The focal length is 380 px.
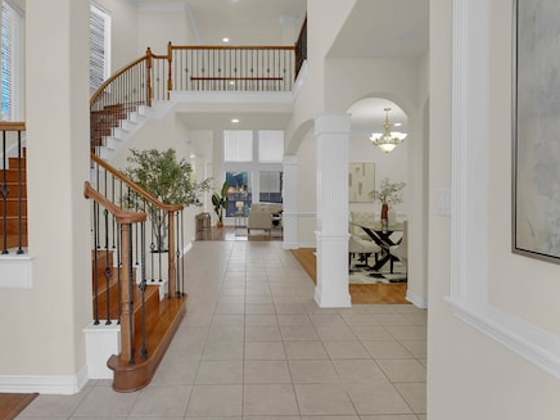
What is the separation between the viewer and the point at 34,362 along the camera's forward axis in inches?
98.2

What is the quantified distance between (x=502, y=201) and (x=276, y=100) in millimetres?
6409

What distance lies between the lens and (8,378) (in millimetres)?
2472

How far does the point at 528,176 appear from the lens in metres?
1.38

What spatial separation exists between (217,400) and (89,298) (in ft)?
3.85

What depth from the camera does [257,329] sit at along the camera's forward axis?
12.6 ft

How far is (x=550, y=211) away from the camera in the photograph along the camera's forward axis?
4.25 feet

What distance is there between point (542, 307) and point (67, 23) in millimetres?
2944

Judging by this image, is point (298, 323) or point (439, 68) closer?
point (439, 68)

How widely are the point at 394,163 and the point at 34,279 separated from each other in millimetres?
9520

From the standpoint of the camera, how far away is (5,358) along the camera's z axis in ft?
8.12

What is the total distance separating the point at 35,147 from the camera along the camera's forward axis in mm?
2392

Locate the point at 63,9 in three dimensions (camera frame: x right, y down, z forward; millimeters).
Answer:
(-1447, -1338, 2353)

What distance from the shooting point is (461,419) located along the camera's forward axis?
5.87 feet

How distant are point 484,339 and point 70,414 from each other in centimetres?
231

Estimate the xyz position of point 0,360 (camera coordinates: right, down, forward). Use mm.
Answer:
(-1876, 1004, 2471)

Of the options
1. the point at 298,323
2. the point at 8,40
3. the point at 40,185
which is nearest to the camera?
the point at 40,185

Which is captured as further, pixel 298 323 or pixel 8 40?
pixel 8 40

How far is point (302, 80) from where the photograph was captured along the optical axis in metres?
6.02

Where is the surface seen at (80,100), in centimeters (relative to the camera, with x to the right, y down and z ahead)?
(-142, -77, 255)

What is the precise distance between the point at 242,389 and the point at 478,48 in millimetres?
2432

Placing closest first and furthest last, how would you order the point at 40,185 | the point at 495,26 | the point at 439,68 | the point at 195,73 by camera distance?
the point at 495,26
the point at 439,68
the point at 40,185
the point at 195,73

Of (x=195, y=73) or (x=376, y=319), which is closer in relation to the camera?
(x=376, y=319)
